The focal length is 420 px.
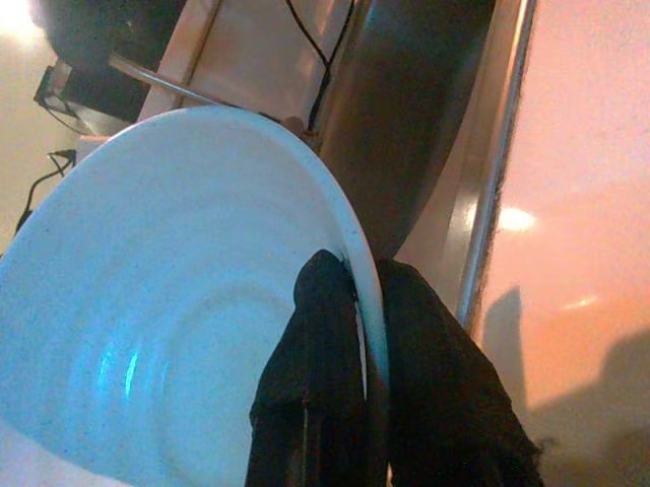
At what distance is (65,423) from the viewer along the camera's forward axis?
0.15 metres

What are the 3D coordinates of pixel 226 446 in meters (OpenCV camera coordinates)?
(-0.035, 0.068, 0.137)

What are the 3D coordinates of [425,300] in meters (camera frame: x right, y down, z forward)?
(0.017, 0.010, 0.073)

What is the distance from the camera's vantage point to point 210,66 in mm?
599

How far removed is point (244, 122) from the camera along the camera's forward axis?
0.10 m

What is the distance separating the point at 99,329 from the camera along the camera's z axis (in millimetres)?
163

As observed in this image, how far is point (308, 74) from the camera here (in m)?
0.65

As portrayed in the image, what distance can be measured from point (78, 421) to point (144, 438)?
2.7 cm

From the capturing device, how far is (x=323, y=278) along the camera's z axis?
79 millimetres

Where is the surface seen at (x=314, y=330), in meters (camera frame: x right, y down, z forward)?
(-0.003, 0.014, 0.068)

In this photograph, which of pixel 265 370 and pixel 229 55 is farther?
pixel 229 55

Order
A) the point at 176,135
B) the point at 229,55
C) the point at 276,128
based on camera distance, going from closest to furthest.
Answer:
1. the point at 276,128
2. the point at 176,135
3. the point at 229,55

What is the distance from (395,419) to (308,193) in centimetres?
5.7

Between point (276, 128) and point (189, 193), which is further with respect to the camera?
point (189, 193)

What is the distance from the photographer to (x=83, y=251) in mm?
158

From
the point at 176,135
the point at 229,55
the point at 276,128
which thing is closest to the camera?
the point at 276,128

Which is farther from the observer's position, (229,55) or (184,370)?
(229,55)

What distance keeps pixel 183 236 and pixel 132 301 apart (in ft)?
0.12

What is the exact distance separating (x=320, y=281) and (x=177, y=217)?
9.4cm

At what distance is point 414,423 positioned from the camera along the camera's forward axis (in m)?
0.06

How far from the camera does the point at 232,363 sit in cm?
14.4

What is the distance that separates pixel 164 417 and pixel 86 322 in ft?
0.16

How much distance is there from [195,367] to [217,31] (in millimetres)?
587
